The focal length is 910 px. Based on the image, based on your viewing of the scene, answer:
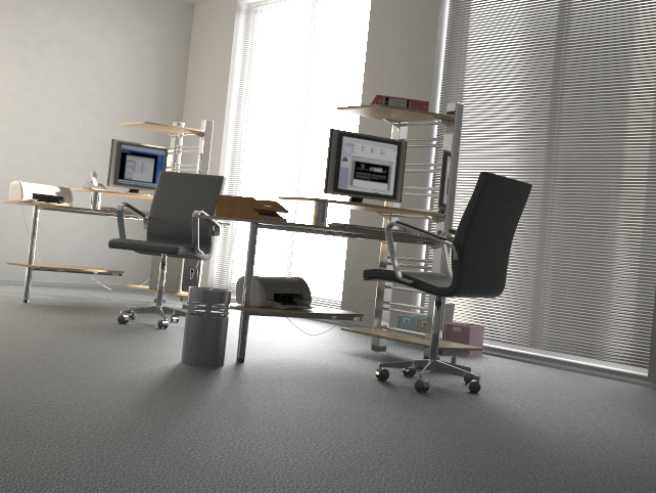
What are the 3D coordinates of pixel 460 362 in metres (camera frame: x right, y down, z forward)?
(0.81, 0.71, 5.52)

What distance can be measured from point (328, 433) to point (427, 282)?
1321 millimetres

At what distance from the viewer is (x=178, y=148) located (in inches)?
312

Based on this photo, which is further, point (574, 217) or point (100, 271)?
point (100, 271)

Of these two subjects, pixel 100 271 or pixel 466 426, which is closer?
pixel 466 426

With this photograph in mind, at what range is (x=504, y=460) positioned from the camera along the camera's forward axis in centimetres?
293

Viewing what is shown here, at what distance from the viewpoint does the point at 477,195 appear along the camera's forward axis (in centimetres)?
413

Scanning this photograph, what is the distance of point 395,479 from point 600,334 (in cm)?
333

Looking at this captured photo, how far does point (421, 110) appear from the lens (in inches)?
207

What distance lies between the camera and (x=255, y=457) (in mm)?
2705

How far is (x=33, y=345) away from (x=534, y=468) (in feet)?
9.17

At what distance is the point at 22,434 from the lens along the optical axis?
277 cm

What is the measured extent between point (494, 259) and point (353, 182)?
1.19 metres

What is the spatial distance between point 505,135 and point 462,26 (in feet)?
3.20

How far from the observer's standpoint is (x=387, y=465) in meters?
2.73

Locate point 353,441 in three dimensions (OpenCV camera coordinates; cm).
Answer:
(9, 65, 304)

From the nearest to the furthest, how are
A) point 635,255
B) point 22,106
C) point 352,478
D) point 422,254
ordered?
point 352,478 < point 635,255 < point 422,254 < point 22,106

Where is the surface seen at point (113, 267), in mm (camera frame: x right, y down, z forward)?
(-2109, 204, 9156)

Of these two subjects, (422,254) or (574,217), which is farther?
(422,254)

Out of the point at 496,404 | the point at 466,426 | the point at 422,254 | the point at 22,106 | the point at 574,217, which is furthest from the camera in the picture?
the point at 22,106

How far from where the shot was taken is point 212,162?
9.02m

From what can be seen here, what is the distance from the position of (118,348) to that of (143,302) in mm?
3062

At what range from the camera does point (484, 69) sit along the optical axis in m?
6.45
